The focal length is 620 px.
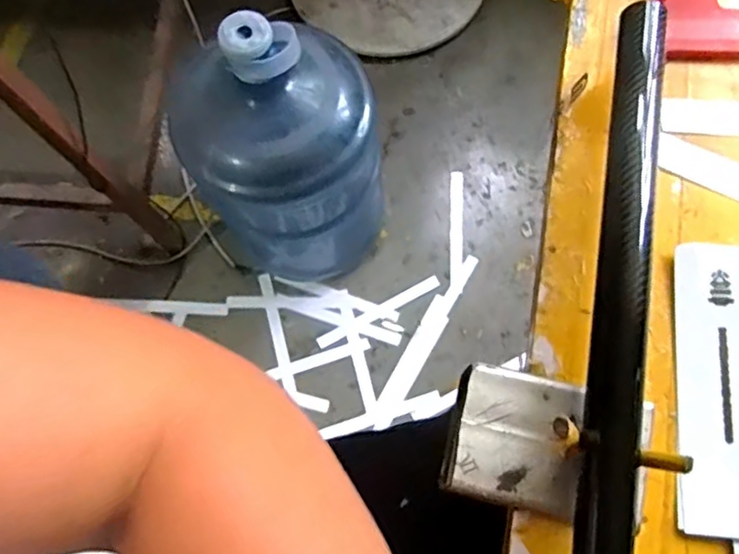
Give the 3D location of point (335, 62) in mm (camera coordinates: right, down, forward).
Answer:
(-41, -262, 764)

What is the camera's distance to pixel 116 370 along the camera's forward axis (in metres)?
0.182

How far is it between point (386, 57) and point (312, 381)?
1.985 ft

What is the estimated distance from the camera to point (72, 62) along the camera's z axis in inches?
49.35

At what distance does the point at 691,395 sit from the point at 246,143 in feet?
1.971

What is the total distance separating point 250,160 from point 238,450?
24.14 inches

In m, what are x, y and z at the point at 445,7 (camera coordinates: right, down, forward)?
(0.139, -0.492, 1.134)

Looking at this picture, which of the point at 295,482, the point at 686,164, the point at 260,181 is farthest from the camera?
the point at 260,181

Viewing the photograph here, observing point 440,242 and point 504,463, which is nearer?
point 504,463

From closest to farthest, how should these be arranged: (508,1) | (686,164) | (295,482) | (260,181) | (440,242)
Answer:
1. (295,482)
2. (686,164)
3. (260,181)
4. (440,242)
5. (508,1)

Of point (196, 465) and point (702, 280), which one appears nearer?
point (196, 465)

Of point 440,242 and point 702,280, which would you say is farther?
point 440,242

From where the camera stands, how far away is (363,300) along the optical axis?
1031 millimetres

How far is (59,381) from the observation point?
168 millimetres

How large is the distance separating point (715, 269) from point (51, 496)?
0.278m

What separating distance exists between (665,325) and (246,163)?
22.95 inches

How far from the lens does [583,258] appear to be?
0.295 m

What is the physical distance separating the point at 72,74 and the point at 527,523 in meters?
1.283

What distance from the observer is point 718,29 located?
0.327m

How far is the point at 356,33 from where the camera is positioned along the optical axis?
1139 mm

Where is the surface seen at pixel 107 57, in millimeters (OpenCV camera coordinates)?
(-518, -434, 1263)

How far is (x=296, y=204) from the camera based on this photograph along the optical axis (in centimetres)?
77.0

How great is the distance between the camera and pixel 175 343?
0.204 m
